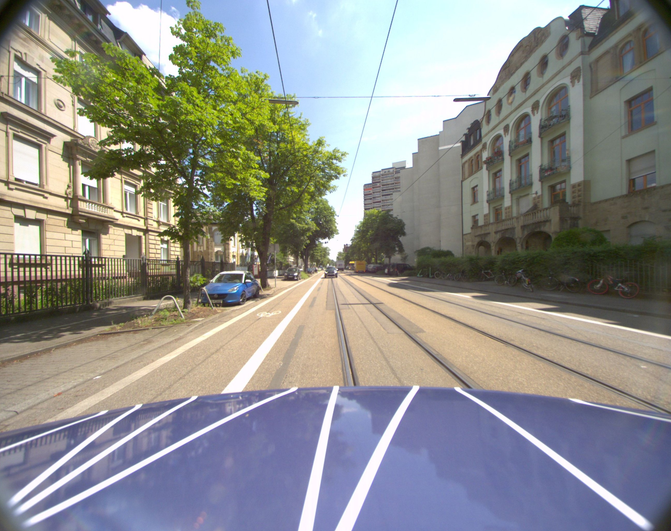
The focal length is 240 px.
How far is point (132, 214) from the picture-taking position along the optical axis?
1757cm

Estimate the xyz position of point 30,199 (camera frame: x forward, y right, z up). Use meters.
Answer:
(11.74, -14.99, 3.21)

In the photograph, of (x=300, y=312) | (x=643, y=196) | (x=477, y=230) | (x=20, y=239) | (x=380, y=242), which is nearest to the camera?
(x=300, y=312)

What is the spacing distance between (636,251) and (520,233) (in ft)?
29.1

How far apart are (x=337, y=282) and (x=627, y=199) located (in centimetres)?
2033

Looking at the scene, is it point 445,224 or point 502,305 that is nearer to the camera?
point 502,305

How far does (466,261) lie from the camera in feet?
63.5

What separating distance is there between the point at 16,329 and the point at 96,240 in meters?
11.3

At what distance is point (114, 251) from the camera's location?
16153 millimetres

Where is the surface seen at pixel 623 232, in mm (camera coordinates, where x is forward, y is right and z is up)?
(13814, 16976, 1914)

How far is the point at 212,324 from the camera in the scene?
24.2 ft

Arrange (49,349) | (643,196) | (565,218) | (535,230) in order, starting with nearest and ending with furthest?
(49,349) < (643,196) < (565,218) < (535,230)

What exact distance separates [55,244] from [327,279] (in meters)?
23.1

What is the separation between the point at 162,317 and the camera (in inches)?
265

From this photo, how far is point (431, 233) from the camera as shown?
44342 mm

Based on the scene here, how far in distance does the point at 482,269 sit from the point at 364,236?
41.3 meters

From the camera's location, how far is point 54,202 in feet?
41.8

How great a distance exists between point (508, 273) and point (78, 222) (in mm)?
25977

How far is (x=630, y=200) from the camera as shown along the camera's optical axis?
44.2ft

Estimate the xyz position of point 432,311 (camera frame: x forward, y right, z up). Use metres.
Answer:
(8.23, 3.41, -1.60)

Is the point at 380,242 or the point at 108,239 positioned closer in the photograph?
the point at 108,239

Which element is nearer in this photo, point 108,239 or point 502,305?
point 502,305

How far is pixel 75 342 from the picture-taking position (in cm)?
549
